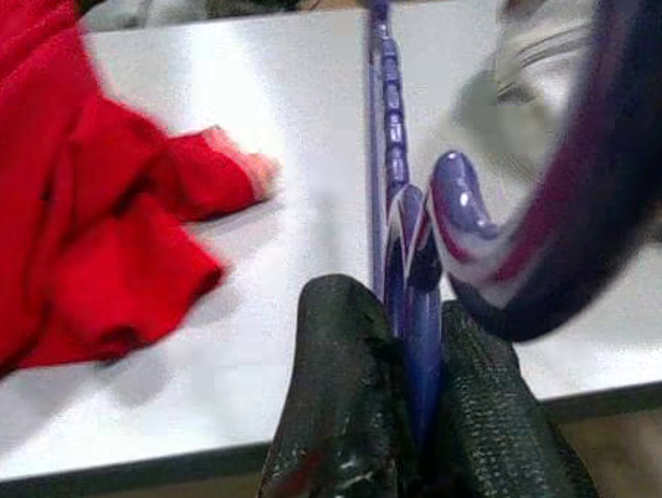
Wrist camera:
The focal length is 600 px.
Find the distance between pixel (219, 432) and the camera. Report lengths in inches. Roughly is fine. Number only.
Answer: 8
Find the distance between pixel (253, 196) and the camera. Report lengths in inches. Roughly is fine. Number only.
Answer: 13
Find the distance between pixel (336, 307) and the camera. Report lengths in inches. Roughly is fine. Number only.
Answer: 3
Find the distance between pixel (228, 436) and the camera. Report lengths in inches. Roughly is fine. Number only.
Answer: 8
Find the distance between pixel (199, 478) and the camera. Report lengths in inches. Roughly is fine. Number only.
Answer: 8
